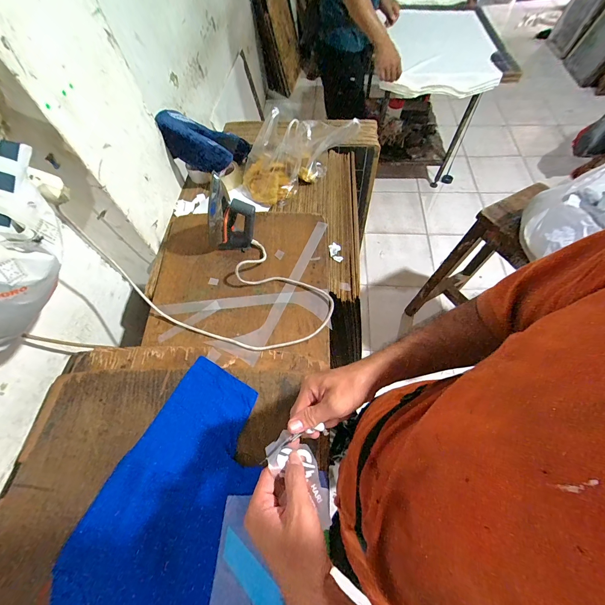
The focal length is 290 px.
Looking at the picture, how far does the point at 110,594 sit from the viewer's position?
0.48 m

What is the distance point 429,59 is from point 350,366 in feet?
4.95

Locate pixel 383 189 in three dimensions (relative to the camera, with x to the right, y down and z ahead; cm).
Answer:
(57.5, -80.7, 203.7)

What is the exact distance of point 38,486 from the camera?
0.56 m

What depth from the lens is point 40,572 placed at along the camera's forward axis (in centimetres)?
48.5

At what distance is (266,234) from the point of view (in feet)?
2.64

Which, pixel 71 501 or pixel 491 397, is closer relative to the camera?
pixel 491 397

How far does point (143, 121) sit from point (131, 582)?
3.226ft

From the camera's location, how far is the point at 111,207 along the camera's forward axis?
65.6 centimetres

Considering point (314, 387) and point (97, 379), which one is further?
point (97, 379)

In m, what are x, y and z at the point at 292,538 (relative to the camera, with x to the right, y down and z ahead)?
(-0.009, 0.221, 0.267)

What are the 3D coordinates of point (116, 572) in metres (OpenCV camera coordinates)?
(-0.318, 0.463, 0.489)

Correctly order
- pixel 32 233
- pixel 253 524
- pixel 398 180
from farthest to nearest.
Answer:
pixel 398 180 > pixel 32 233 > pixel 253 524

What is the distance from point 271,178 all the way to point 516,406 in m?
0.83

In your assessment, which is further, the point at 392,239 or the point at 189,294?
the point at 392,239

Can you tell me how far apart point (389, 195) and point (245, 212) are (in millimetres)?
1612

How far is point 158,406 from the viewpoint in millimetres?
610

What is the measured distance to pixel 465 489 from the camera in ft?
0.79

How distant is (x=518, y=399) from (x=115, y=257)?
3.161 feet

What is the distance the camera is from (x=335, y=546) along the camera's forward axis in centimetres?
67.5

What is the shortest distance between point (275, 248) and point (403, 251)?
3.941 ft

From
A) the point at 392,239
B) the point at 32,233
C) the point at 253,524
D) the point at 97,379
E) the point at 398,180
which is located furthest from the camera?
the point at 398,180

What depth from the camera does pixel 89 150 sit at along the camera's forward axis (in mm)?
575
